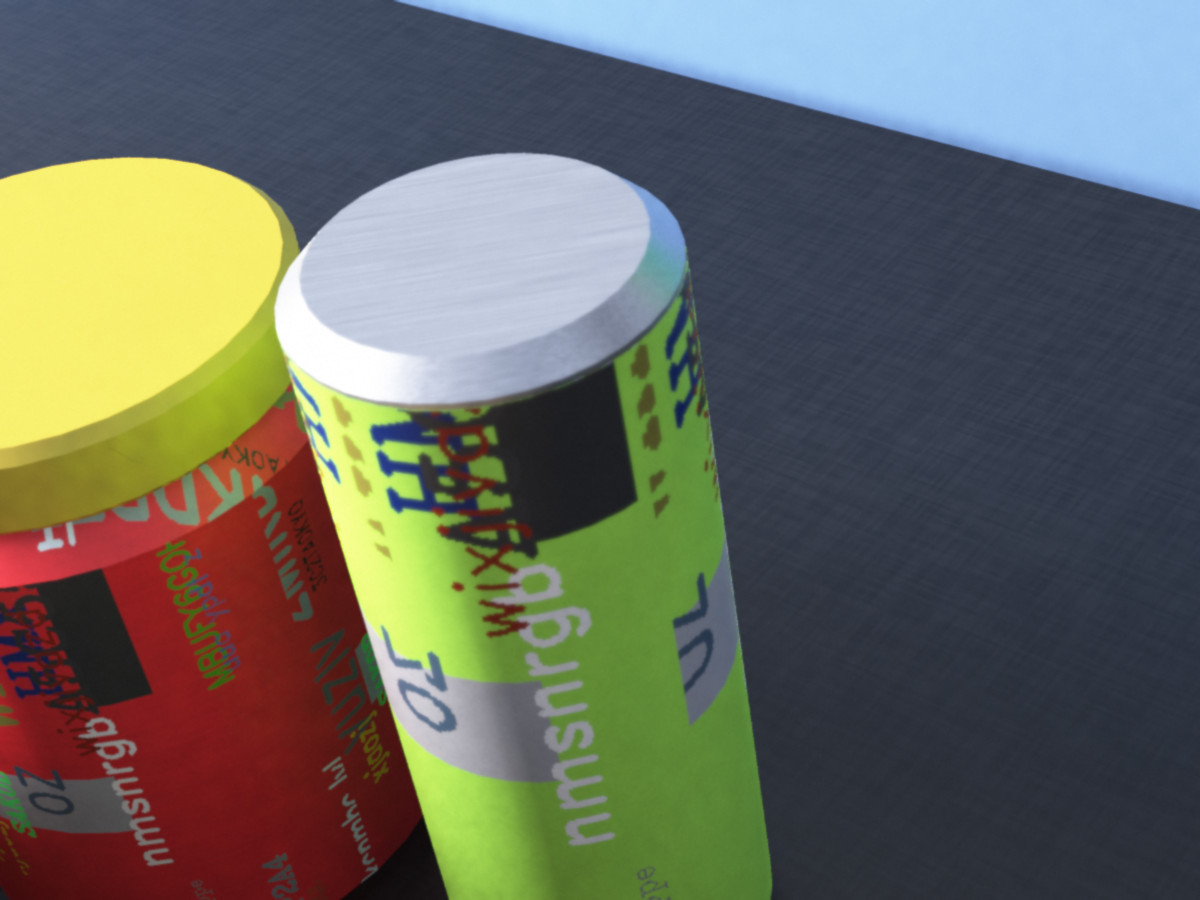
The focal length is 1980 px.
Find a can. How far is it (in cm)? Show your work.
Location: (535, 526)
Endpoints: (348, 565), (722, 514)
Size in pixels = sqrt((722 - 348)^2 + (565 - 514)^2) = 377 px
True size ≈ 5.1 cm
Depth = focal length * true size / size in pixels = 1980 * 5.1 / 377 = 26.8 cm
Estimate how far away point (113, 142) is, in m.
0.57
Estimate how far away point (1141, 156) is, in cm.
48.5
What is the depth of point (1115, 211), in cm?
47.0
